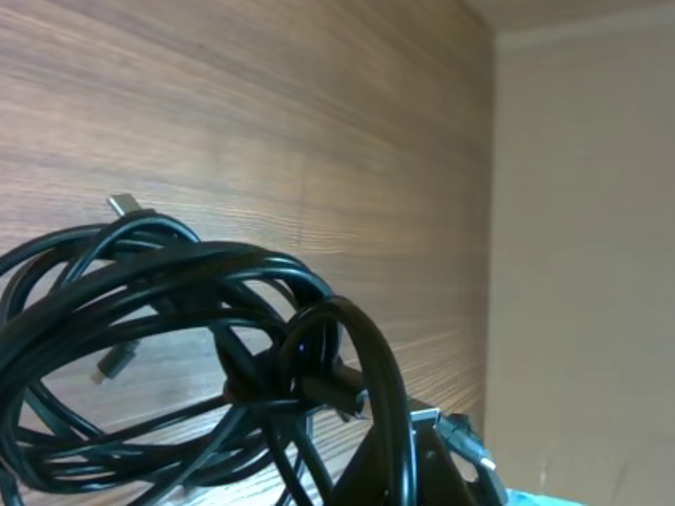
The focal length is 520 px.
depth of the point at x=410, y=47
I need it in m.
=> 0.663
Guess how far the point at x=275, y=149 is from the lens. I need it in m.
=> 0.492
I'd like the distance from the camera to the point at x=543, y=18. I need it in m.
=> 0.798
